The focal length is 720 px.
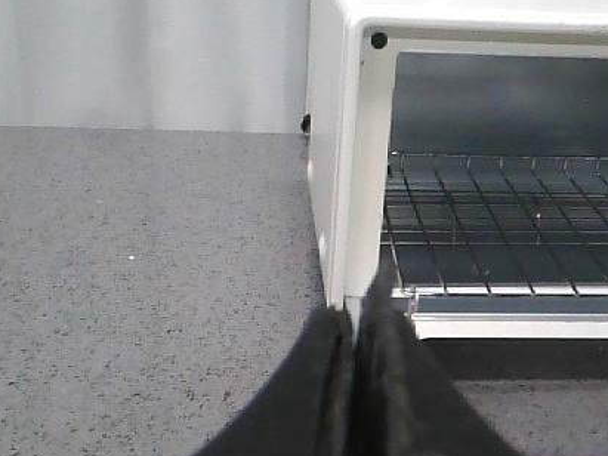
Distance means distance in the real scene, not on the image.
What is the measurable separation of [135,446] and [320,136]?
0.22 meters

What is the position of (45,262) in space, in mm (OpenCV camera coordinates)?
(-180, 24, 529)

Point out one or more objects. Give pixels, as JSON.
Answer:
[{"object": "wire rack", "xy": [556, 221]}]

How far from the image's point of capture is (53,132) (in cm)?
76.6

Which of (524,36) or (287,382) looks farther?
(524,36)

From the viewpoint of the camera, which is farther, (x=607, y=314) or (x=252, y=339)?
(x=252, y=339)

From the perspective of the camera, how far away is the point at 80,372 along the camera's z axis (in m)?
0.42

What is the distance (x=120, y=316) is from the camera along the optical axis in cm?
47.1

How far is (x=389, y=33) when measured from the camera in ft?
1.12

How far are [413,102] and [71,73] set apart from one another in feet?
1.19

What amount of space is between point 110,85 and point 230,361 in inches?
16.81

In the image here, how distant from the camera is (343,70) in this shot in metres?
0.35

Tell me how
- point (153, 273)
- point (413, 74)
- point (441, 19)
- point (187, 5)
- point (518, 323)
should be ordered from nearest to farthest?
point (441, 19), point (518, 323), point (153, 273), point (413, 74), point (187, 5)

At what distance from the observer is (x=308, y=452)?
75 millimetres

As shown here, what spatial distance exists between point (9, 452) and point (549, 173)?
18.01 inches

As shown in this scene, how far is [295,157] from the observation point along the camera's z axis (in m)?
0.73

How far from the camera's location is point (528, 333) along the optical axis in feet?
1.30

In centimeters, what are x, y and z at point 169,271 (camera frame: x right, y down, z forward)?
(-9.4, 3.0, 52.1)
